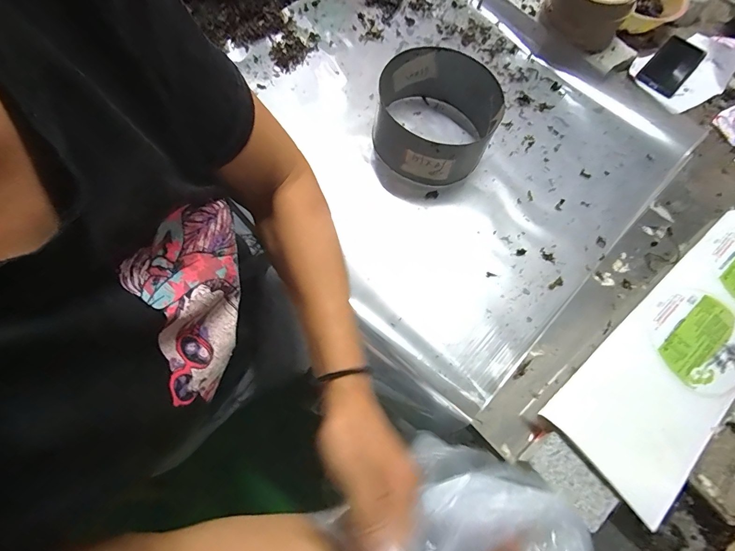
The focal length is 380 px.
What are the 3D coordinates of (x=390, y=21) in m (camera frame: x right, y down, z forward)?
(0.045, -0.501, 0.743)

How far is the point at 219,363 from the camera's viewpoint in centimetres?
29.9

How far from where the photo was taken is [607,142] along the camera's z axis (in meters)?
0.662

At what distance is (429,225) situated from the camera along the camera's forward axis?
0.598 meters

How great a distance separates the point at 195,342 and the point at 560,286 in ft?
1.638

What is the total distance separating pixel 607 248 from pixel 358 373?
478mm

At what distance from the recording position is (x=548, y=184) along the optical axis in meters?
0.632

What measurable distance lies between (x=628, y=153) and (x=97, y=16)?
764mm

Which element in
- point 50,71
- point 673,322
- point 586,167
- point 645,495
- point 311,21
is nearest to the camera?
point 50,71

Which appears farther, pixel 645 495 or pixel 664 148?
pixel 664 148

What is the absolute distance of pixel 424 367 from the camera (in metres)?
0.509

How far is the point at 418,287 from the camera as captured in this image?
1.840ft

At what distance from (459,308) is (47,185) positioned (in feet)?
1.540

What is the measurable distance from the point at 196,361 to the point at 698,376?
0.602 metres

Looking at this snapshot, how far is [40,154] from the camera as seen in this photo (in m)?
0.167

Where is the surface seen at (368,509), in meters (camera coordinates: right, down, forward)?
(0.000, 0.163, 0.261)

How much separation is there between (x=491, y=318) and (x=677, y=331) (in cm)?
24.2

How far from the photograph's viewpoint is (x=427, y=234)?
0.594 m

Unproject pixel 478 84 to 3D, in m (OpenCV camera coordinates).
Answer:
(0.176, -0.303, 0.597)

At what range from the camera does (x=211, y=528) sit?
325 millimetres

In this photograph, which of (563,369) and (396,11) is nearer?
(563,369)

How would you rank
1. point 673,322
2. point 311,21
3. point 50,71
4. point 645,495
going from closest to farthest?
point 50,71 → point 645,495 → point 673,322 → point 311,21

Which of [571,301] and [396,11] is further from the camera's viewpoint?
[396,11]
